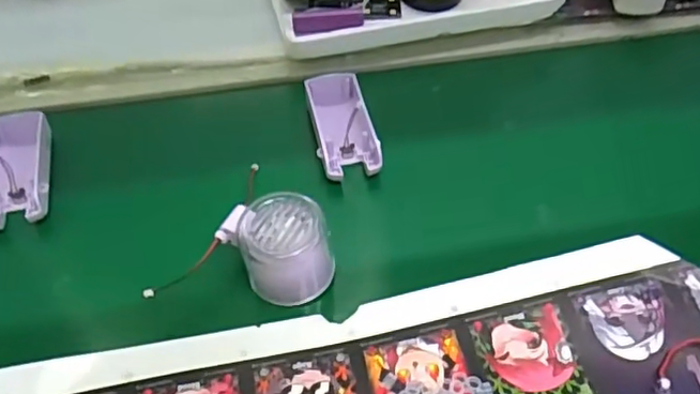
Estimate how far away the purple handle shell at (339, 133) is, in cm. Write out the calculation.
Opposite edges: (323, 74), (342, 180)
Physical span ≈ 8.9 cm
Span in the image = √((342 - 323)² + (180 - 74)²) = 108 px
Focal length ≈ 630 px
Distance from the camera = focal length × physical span / span in the image = 630 × 8.9 / 108 = 51.9 cm
